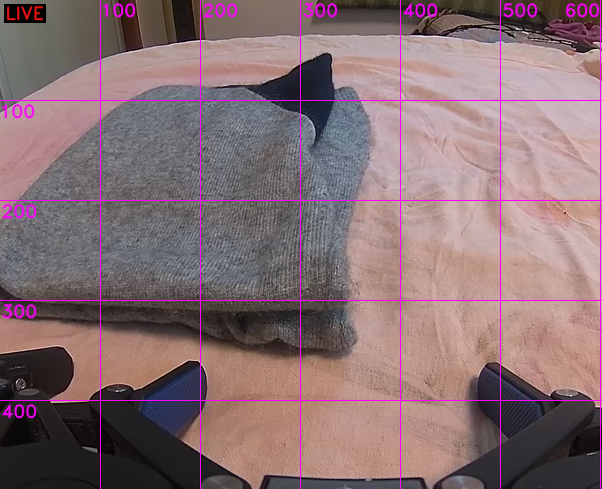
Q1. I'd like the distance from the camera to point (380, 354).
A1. Approximately 0.153 meters

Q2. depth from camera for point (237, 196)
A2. Approximately 0.196 meters

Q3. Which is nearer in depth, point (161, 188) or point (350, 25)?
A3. Point (161, 188)

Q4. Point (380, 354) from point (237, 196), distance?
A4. Approximately 0.100 meters

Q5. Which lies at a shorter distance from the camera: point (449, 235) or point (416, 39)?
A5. Point (449, 235)

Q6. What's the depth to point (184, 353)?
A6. Approximately 0.160 meters

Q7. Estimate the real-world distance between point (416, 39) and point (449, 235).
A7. Approximately 0.590 meters

